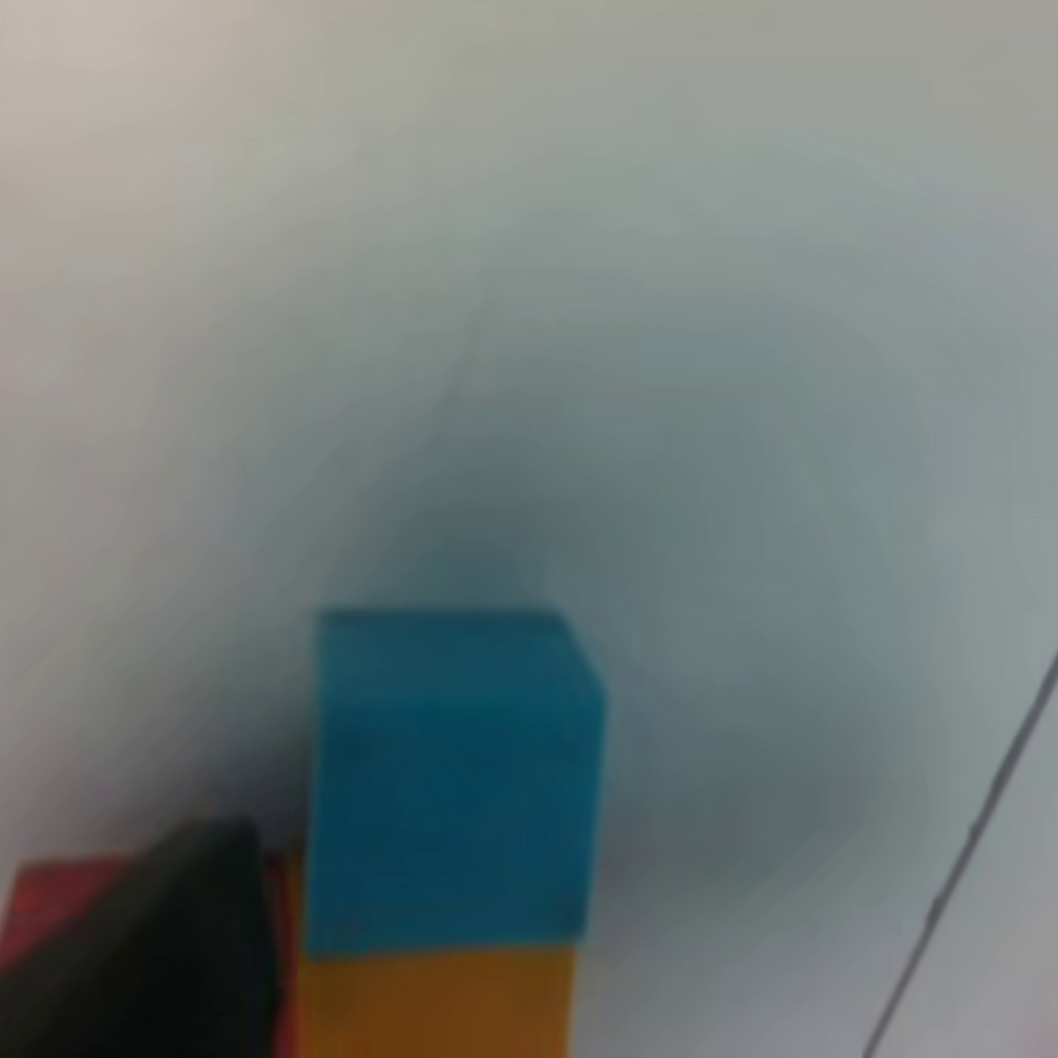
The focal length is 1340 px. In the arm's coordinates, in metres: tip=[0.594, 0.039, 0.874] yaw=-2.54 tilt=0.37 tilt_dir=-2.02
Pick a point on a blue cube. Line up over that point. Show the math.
Blue cube: pixel (450, 774)
Where the gripper would land: (464, 611)
Offset right in the image ≈ -0.009 m
Offset up in the image ≈ -0.013 m
Image right, in the arm's axes = (cos(yaw), sin(yaw)) = (cos(-2.54), sin(-2.54)) = (-0.824, -0.566)
Image up, in the arm's axes = (-sin(yaw), cos(yaw)) = (0.566, -0.824)
Move = offset right · image right + offset up · image up = -0.009 · (-0.824, -0.566) + (-0.013) · (0.566, -0.824) = (0.000, 0.016) m
Target = tip + move = (0.594, 0.039) + (0.000, 0.016) = (0.594, 0.055) m
Distance to move = √(0.000² + 0.016²) = 0.016 m
Lined up before moving (within 0.02 m)? 0.016 < 0.02, so yes
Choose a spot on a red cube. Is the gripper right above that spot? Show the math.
Red cube: pixel (42, 904)
Where the gripper would land: (464, 611)
Offset right in the image ≈ -0.060 m
Offset up in the image ≈ -0.040 m
Image right, in the arm's axes = (cos(yaw), sin(yaw)) = (cos(-2.54), sin(-2.54)) = (-0.824, -0.566)
Image up, in the arm's axes = (-sin(yaw), cos(yaw)) = (0.566, -0.824)
Move = offset right · image right + offset up · image up = -0.060 · (-0.824, -0.566) + (-0.040) · (0.566, -0.824) = (0.027, 0.067) m
Target = tip + move = (0.594, 0.039) + (0.027, 0.067) = (0.621, 0.106) m
Distance to move = √(0.027² + 0.067²) = 0.072 m
Lined up (within 0.02 m)? 0.072 ≥ 0.02, so no
